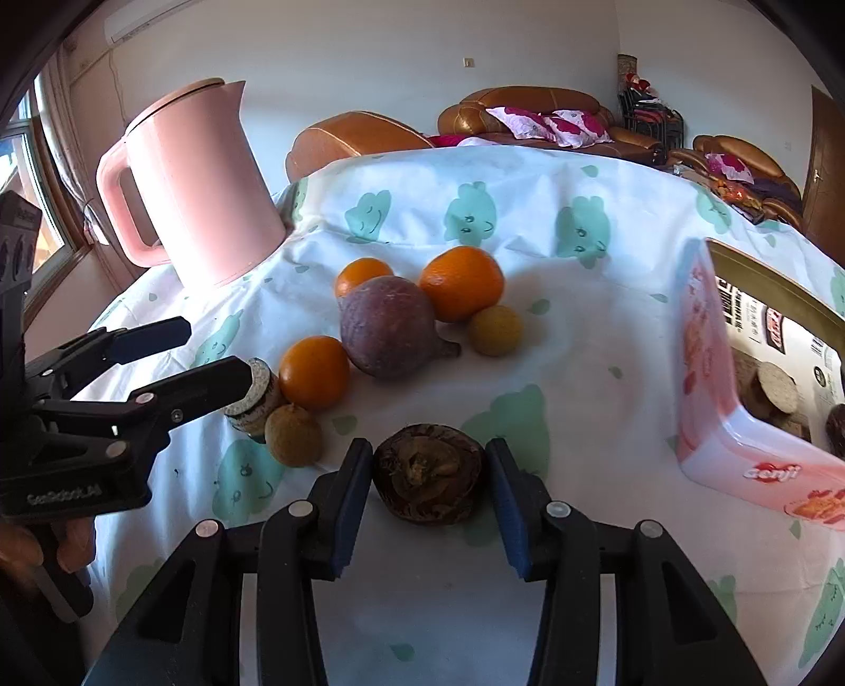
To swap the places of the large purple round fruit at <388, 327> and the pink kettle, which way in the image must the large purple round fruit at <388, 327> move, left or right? left
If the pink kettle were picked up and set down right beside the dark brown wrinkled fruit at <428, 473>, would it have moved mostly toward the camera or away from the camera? toward the camera
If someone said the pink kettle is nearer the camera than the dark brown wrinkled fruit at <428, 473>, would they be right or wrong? wrong
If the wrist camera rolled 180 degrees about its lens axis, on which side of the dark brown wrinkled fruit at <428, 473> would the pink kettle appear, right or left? right
